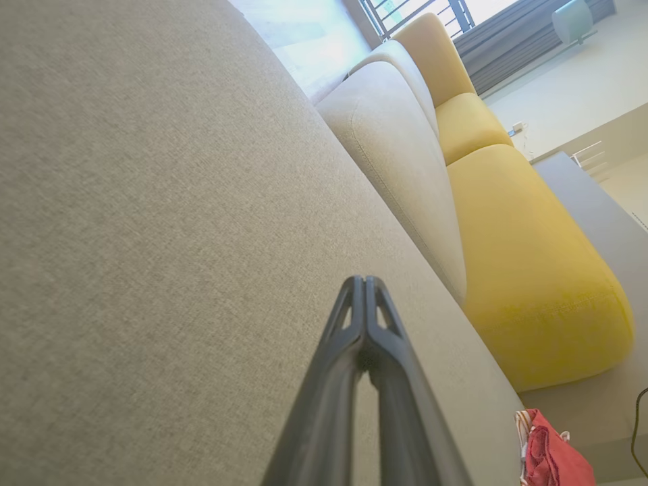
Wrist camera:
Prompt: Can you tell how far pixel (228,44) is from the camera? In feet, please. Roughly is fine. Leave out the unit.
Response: 1

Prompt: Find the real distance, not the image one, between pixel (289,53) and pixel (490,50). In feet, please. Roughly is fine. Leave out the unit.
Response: 9

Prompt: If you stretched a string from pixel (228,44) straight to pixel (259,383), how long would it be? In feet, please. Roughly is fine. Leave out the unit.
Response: 1

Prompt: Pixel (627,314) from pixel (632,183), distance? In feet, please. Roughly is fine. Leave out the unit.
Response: 4

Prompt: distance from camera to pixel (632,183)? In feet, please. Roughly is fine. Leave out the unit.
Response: 5

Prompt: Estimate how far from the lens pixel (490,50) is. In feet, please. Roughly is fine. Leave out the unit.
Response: 10

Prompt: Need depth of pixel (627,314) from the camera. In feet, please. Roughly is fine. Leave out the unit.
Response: 2

